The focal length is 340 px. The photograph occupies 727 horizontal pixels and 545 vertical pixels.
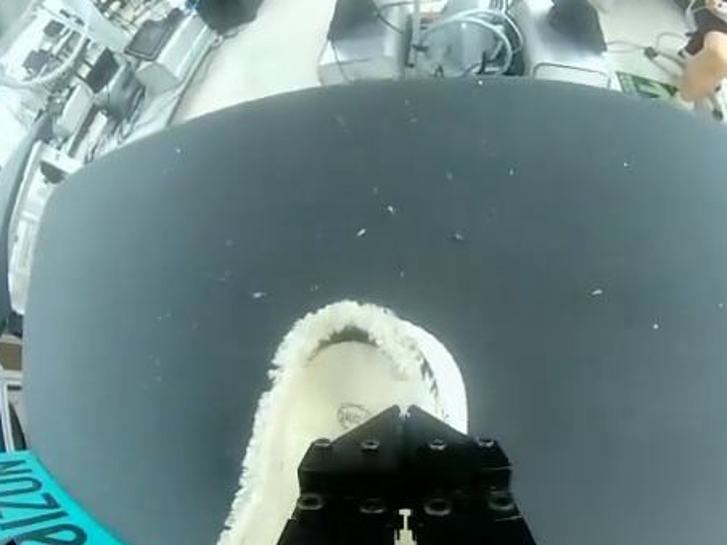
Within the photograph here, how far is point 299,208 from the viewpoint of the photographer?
0.19 metres

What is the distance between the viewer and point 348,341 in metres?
0.12

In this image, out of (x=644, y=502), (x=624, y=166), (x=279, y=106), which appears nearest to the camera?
(x=644, y=502)

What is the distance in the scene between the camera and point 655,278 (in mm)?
124

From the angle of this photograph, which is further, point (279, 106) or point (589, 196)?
point (279, 106)

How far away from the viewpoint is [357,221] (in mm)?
175

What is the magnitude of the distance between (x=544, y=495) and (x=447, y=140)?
0.19 m

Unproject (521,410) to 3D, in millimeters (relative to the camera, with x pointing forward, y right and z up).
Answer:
(132, 70, -62)

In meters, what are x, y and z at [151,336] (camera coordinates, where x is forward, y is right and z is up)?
(0.202, -0.149, -0.042)

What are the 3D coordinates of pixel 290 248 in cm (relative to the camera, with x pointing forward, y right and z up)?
(18.2, -4.0, 1.3)

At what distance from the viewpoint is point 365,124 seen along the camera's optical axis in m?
0.19

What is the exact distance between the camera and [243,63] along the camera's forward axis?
4.497 feet

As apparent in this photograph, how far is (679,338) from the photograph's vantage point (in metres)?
0.11

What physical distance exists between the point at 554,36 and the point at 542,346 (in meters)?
0.94

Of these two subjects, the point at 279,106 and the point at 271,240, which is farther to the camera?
the point at 279,106

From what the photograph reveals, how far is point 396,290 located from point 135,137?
1.90 meters

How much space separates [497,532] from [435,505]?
0.02 m

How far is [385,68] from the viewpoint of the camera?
777mm

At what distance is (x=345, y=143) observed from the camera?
18.9 centimetres

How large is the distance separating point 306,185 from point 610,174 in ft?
0.56

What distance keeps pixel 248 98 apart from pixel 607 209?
4.859ft

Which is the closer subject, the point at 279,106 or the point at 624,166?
the point at 624,166

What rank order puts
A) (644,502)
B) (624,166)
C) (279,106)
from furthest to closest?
1. (279,106)
2. (624,166)
3. (644,502)
